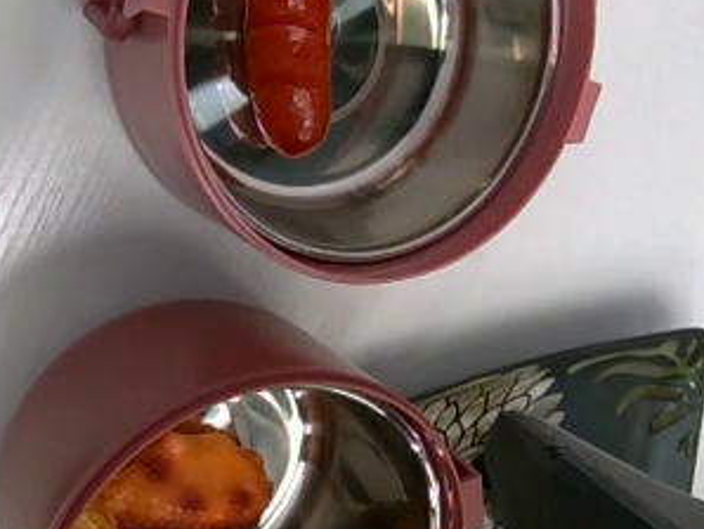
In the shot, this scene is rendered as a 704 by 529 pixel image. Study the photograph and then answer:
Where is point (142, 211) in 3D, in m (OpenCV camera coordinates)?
(-0.074, -0.019, 0.318)

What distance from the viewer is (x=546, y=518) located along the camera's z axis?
12.9 cm

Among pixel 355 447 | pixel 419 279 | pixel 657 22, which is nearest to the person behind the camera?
pixel 355 447

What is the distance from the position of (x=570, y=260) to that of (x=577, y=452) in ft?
1.009

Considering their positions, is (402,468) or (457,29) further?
(457,29)

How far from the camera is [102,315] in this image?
321 mm

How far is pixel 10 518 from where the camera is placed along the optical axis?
0.276 meters

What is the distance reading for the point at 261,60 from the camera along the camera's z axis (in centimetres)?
30.3

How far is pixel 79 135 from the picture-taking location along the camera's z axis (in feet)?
0.985

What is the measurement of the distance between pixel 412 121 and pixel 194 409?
0.478 feet

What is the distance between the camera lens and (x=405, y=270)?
30.9 cm

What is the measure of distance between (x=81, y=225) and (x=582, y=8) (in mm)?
178

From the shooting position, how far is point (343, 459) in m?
0.333

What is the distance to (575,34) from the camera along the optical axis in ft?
1.018

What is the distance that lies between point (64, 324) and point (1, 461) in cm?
5.3

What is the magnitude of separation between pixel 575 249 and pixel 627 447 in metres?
0.103

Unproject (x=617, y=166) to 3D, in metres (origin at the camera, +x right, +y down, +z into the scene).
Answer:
(0.115, -0.042, 0.423)

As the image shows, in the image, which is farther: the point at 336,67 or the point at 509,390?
the point at 509,390

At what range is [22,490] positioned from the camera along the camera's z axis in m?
0.273

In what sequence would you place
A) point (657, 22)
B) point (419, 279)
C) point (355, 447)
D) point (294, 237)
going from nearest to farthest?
point (294, 237), point (355, 447), point (419, 279), point (657, 22)

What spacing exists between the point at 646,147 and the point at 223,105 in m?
0.205

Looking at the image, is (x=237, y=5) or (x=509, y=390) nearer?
(x=237, y=5)

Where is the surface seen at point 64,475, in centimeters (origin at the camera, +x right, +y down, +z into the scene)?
(-8.1, 6.0, 25.0)
